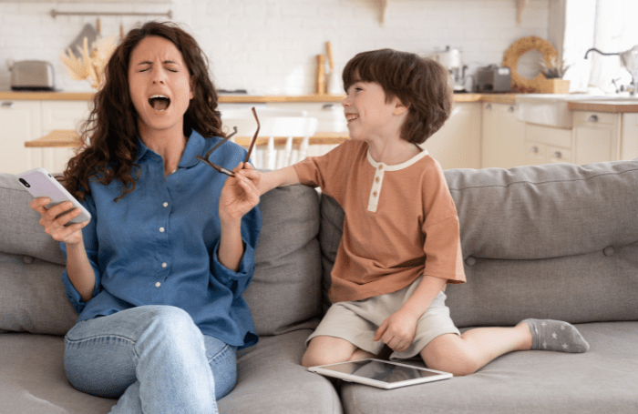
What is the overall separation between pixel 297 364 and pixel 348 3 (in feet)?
14.5

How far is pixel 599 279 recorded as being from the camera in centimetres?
160

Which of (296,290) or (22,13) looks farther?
(22,13)

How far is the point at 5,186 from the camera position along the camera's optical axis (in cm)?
151

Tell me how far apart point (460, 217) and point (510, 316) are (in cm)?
28

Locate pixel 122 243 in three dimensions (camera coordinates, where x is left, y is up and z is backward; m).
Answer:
(0.43, -0.08, -1.37)

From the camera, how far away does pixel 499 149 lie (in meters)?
4.59

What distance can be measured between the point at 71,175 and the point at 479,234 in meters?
1.00

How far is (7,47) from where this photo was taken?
504 cm

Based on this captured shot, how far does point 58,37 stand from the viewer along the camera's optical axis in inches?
200

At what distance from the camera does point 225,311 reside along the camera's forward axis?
138 cm

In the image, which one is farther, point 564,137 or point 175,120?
point 564,137

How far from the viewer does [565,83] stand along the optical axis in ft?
15.5

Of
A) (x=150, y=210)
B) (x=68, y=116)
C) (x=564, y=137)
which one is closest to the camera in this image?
(x=150, y=210)

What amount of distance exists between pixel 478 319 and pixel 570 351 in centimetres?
25

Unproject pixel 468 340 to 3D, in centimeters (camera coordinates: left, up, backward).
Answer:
(-33, -30, -137)

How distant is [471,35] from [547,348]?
4390 millimetres

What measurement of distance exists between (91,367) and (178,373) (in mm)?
239

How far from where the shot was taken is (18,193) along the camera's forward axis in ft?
4.95

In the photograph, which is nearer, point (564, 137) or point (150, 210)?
point (150, 210)

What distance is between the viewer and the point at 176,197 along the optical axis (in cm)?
143

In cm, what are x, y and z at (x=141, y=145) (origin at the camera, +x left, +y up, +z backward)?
(42, 15, -146)

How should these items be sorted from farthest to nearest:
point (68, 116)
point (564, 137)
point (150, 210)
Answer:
point (68, 116), point (564, 137), point (150, 210)
